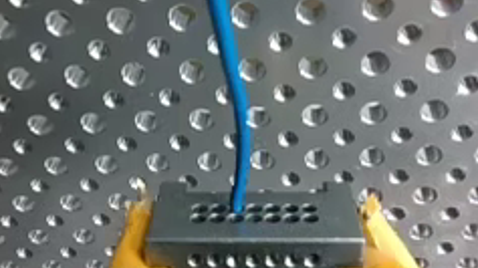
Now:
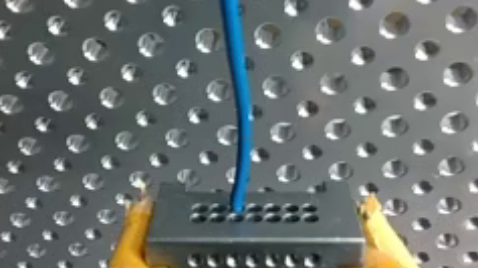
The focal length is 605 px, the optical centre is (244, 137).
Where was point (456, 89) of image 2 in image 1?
[438, 76]
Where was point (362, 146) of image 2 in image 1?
[338, 133]
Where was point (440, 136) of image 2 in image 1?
[419, 124]
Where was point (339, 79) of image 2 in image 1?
[318, 63]
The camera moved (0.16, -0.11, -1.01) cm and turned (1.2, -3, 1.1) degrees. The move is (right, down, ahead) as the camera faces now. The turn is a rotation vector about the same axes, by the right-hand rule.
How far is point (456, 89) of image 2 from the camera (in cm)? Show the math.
Same point in image 1: (438, 76)
Lens distortion: small
Without the rotation = (438, 76) rotated by (-1.2, 3, -1.1) degrees = (472, 84)
Disparity in x = 472 - 456 = 16 px
Pixels from centre = 472 - 244 = 228 px
Depth = (focal length × move right - pixels from centre × move ahead) / disparity = (605 × 0.16 - 228 × (-1.01)) / 16 = (96.8 - (-230.28)) / 16 = 327.08 / 16 = 20.4 cm
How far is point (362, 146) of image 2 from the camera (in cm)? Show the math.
Same point in image 1: (338, 133)
Lens distortion: small
Without the rotation = (338, 133) rotated by (-1.2, 3, -1.1) degrees = (371, 144)
Disparity in x = 371 - 362 = 9 px, too small to triangulate
Depth by eye ≈ 22.7 cm
